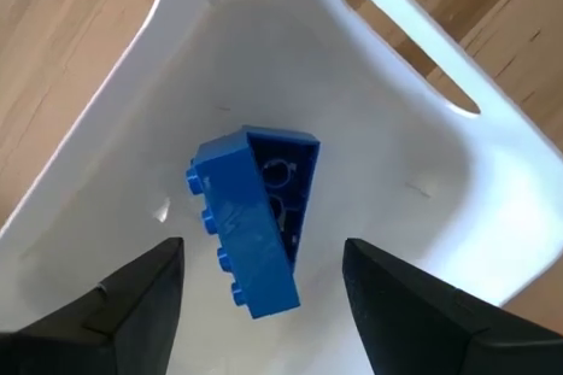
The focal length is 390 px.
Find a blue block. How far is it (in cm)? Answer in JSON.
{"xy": [256, 221], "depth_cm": 13.7}
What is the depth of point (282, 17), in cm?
16.6
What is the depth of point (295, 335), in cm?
22.0
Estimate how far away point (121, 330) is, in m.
0.063
